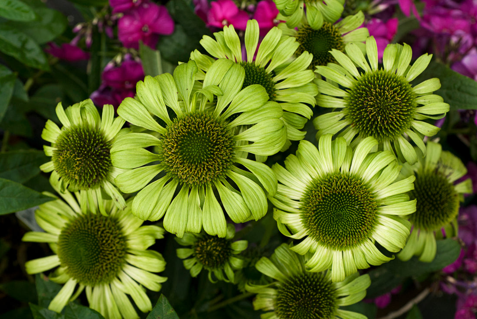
the magenta flower located at column 67, row 52 size along longest axis (centimeters): 2.9
distance camera to the green leaf located at column 410, row 268 (centimeters): 29.4
camera depth of the magenta flower located at column 67, row 52 (centimeters): 34.7
3D dist the magenta flower located at column 67, row 52 to the green leaf located at column 410, row 268 (centimeters): 24.9
